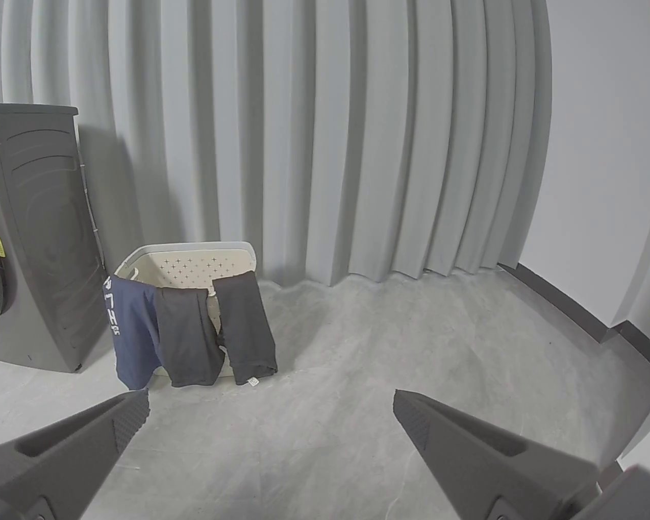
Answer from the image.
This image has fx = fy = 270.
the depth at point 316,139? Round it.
roughly 41 inches
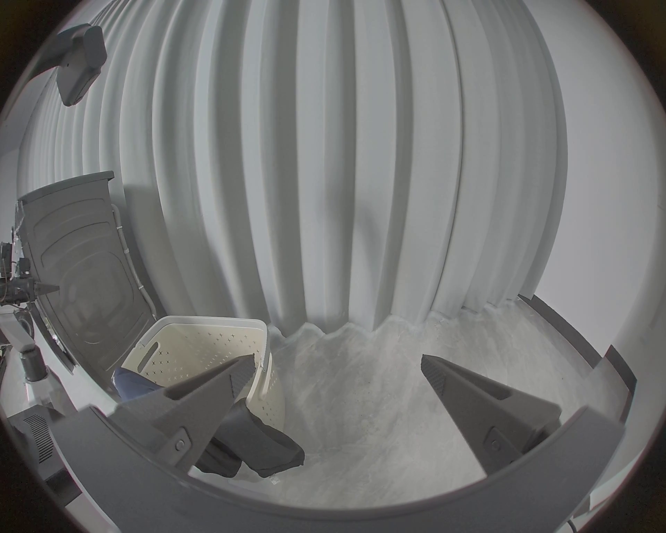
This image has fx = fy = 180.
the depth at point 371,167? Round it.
roughly 22 inches
